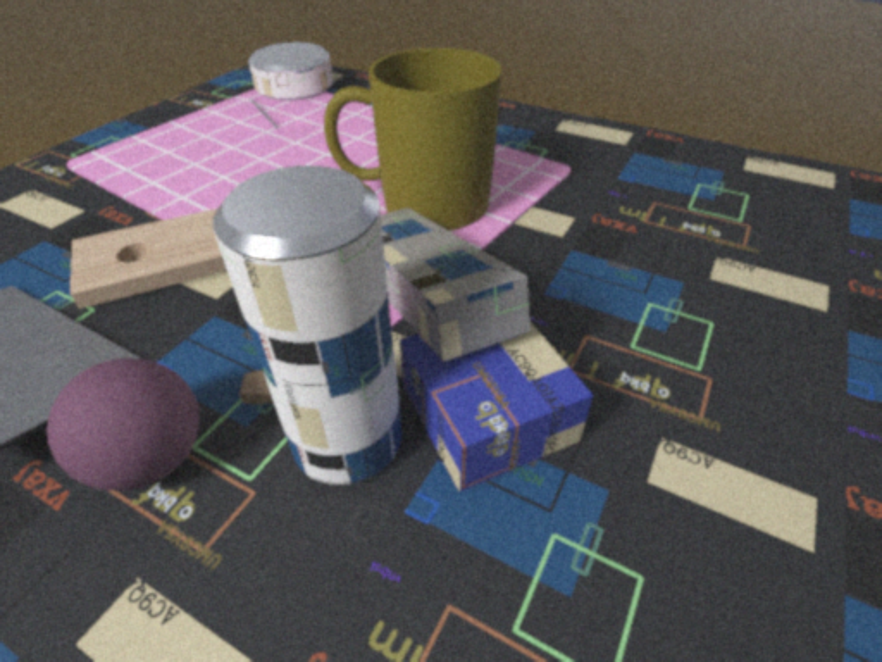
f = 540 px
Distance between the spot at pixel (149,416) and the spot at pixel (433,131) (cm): 23 centimeters
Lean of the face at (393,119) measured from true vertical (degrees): 1°
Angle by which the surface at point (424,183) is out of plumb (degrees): 2°
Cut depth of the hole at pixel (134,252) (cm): 1 centimeter
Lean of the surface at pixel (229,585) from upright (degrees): 90°
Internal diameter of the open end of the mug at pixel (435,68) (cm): 8 centimeters
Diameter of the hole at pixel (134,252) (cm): 2 centimeters
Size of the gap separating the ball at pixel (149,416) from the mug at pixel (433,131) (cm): 19 centimeters
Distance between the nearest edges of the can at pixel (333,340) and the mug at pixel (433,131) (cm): 15 centimeters
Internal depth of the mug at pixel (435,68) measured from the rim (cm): 10 centimeters
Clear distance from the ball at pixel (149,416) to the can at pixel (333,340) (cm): 4 centimeters
